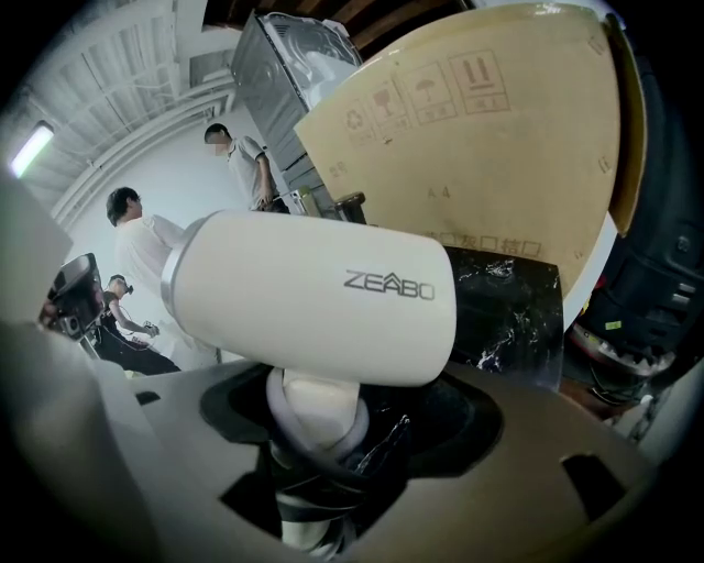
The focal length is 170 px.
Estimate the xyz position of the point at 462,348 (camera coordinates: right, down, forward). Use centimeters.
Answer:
(10.8, 6.9, 13.5)

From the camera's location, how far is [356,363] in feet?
0.21

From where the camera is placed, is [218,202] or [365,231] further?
[218,202]

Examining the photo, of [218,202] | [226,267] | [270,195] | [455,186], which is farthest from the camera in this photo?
[218,202]

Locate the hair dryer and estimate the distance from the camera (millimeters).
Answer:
(314, 296), 61 millimeters

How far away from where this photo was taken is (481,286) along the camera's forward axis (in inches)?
7.01

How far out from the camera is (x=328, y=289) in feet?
0.20

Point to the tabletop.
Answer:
(512, 313)

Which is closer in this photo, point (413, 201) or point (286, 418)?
point (286, 418)

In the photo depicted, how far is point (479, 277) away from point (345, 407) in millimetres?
220

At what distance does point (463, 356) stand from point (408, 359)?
11.2cm

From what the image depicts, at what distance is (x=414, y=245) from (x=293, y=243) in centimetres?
5.5

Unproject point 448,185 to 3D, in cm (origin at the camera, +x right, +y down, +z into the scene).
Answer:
(14.2, -13.3, 20.3)

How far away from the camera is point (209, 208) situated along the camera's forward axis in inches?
61.07

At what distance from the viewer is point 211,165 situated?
56.04 inches

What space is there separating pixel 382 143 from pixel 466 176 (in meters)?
0.13

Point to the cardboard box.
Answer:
[484,142]

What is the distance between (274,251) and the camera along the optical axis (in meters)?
0.06

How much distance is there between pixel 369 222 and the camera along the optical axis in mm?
373

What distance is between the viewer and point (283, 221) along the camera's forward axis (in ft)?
0.24
